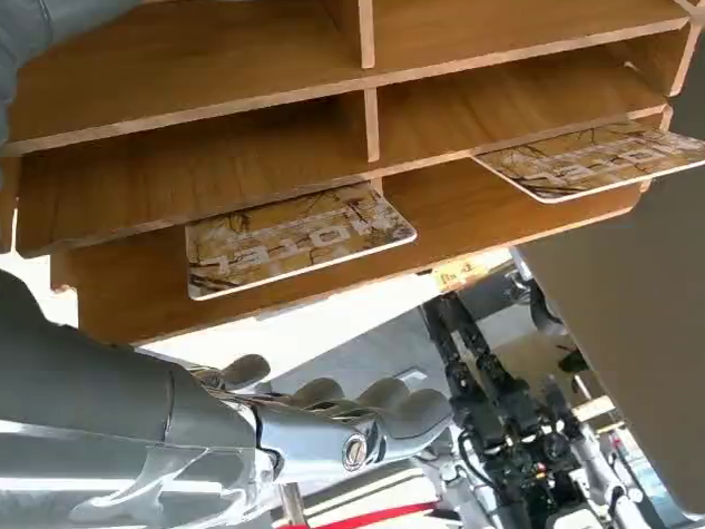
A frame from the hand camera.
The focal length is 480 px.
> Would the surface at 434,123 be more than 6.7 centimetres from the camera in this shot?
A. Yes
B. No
A
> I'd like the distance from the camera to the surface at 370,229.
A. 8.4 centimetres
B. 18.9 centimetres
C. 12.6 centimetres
C
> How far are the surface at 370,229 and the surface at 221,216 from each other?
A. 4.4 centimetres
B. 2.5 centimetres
A
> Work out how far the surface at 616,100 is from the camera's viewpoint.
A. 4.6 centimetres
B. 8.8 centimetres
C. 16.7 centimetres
C
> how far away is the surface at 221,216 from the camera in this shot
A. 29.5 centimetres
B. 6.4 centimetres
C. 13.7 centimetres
C
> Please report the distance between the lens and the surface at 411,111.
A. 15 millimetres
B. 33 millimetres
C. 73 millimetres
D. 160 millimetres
D
